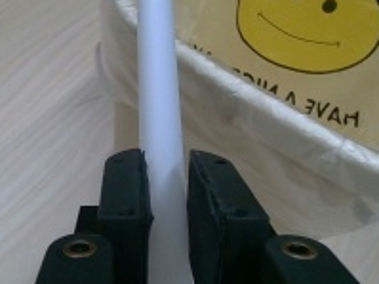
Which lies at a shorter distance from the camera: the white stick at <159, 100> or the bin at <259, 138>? The white stick.
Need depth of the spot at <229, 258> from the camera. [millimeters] It's roughly 79 millimeters from the lens.
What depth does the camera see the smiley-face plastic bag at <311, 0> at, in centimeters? The depth is 28.0 centimeters.
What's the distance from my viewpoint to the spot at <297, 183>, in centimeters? Roughly 18.2 centimeters from the viewpoint.
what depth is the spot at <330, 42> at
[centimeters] About 28.8 centimeters.
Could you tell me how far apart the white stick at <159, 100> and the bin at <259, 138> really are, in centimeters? I get 6.5 centimeters.
